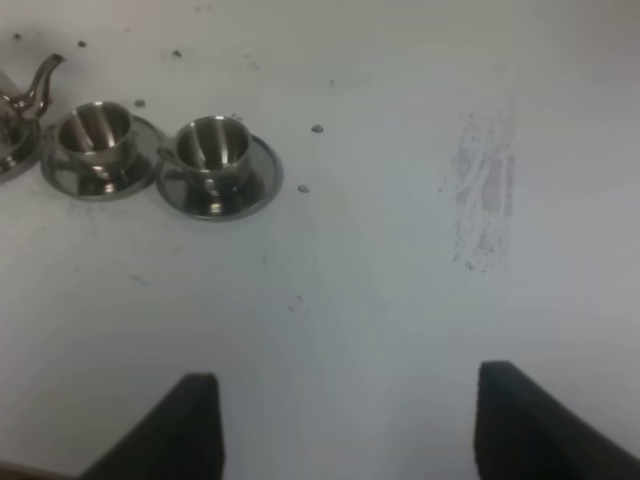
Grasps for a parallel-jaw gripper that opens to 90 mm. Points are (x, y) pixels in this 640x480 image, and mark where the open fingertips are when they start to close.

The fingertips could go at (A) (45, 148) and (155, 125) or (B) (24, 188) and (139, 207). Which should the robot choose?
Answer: A

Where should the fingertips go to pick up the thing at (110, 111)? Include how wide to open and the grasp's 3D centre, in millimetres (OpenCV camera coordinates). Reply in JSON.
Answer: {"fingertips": [[97, 202], [153, 123]], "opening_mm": 90, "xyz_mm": [-152, -62, 475]}

